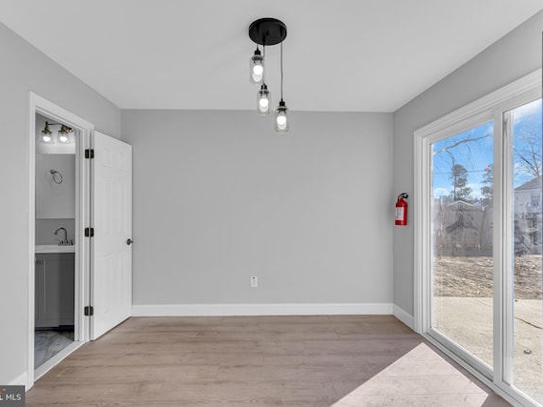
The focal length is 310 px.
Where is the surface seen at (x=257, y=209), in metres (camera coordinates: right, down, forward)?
(-0.18, 0.07, 3.77)

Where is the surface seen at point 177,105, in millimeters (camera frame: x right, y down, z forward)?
(-1093, -1146, 3570)

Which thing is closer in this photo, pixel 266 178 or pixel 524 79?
pixel 524 79

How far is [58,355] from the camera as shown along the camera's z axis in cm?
265

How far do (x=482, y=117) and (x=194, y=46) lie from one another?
227cm

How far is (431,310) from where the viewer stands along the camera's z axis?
320cm

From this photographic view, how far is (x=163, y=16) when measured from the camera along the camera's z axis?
1.93 metres

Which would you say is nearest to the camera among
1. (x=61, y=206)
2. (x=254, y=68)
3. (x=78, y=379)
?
(x=254, y=68)

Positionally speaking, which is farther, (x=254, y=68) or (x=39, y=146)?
(x=39, y=146)

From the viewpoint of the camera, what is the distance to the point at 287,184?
12.4 ft

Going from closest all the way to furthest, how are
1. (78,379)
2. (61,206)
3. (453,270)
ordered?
(78,379), (453,270), (61,206)

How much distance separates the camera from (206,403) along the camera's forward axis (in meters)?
2.05

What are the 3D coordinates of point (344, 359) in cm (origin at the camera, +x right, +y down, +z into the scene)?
(63, 134, 265)

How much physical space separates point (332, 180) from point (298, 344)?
6.27ft

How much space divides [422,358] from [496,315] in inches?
30.4

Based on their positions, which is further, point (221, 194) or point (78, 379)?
point (221, 194)

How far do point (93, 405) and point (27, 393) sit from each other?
0.55 metres

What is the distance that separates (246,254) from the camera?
3.76 meters

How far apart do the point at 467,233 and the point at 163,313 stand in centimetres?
330

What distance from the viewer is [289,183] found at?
379cm

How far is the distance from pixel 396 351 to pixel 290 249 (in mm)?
1528

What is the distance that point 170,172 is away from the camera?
12.2ft

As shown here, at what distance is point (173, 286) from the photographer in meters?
3.69
